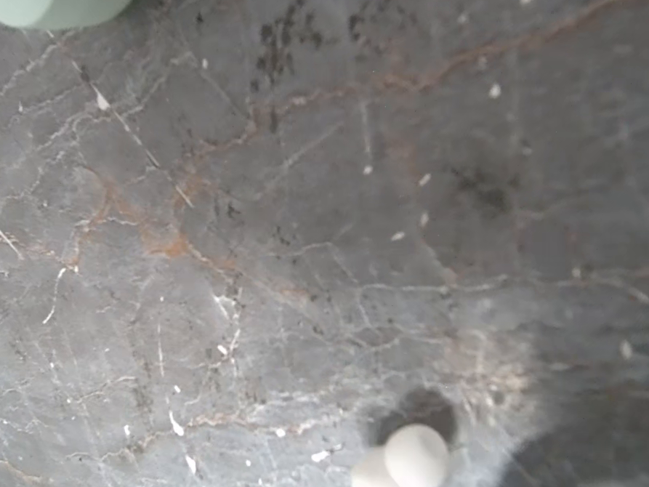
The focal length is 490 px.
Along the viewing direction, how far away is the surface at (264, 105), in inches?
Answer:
3.9
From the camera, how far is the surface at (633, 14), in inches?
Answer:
2.8
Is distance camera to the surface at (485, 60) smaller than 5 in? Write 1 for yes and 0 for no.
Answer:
1
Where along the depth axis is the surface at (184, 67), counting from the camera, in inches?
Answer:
4.2
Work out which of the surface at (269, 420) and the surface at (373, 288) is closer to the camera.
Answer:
surface at (373, 288)
